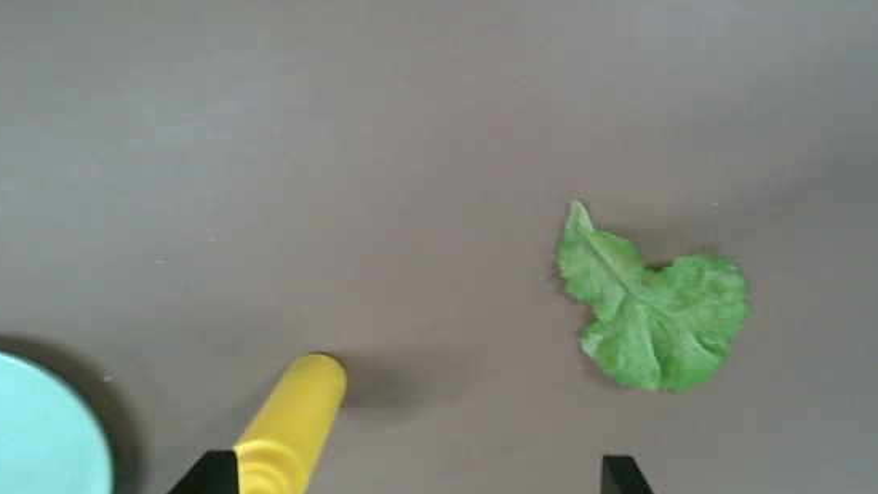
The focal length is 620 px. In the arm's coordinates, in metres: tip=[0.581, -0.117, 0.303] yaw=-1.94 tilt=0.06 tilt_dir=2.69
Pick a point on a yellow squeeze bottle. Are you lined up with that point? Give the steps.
Yellow squeeze bottle: at (279, 448)
Spot straight below the gripper: (449, 253)
Offset right in the image ≈ -0.093 m
Offset up in the image ≈ -0.082 m
Image right, in the arm's axes = (cos(yaw), sin(yaw)) = (cos(-1.94), sin(-1.94)) = (-0.361, -0.933)
Image up, in the arm's axes = (-sin(yaw), cos(yaw)) = (0.933, -0.361)
Move = offset right × image right + offset up × image up = -0.093 × (-0.361, -0.933) + (-0.082) × (0.933, -0.361) = (-0.043, 0.116) m
New position = tip + move = (0.581, -0.117) + (-0.043, 0.116) = (0.538, -0.001) m
Length of the move = √((-0.043)² + 0.116²) = 0.124 m
Lined up (within 0.02 m)? 0.124 ≥ 0.02, so no
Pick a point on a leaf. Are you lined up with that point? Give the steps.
Leaf: at (666, 325)
Spot straight below the gripper: (449, 253)
Offset right in the image ≈ 0.160 m
Offset up in the image ≈ -0.054 m
Image right, in the arm's axes = (cos(yaw), sin(yaw)) = (cos(-1.94), sin(-1.94)) = (-0.361, -0.933)
Image up, in the arm's axes = (-sin(yaw), cos(yaw)) = (0.933, -0.361)
Move = offset right × image right + offset up × image up = 0.160 × (-0.361, -0.933) + (-0.054) × (0.933, -0.361) = (-0.108, -0.130) m
New position = tip + move = (0.581, -0.117) + (-0.108, -0.130) = (0.473, -0.247) m
Length of the move = √((-0.108)² + (-0.130)²) = 0.169 m
Lined up (within 0.02 m)? 0.169 ≥ 0.02, so no
